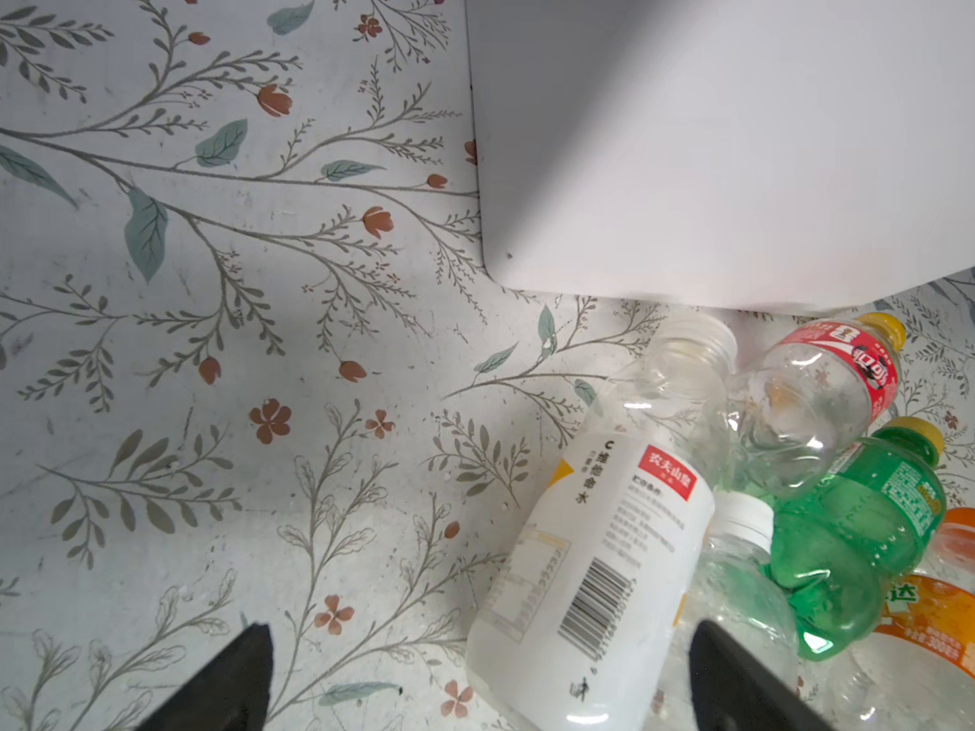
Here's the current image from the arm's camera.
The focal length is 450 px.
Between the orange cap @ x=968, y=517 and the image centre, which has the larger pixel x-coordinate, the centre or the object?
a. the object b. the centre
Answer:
a
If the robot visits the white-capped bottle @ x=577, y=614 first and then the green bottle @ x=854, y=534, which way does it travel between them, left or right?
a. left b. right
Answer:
b
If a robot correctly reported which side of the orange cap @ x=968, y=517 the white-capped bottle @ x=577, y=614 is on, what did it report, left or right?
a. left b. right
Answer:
a
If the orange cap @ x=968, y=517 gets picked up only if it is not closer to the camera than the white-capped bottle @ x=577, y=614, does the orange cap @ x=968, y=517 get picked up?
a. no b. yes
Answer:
b
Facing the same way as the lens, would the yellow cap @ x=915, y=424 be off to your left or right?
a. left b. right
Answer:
b
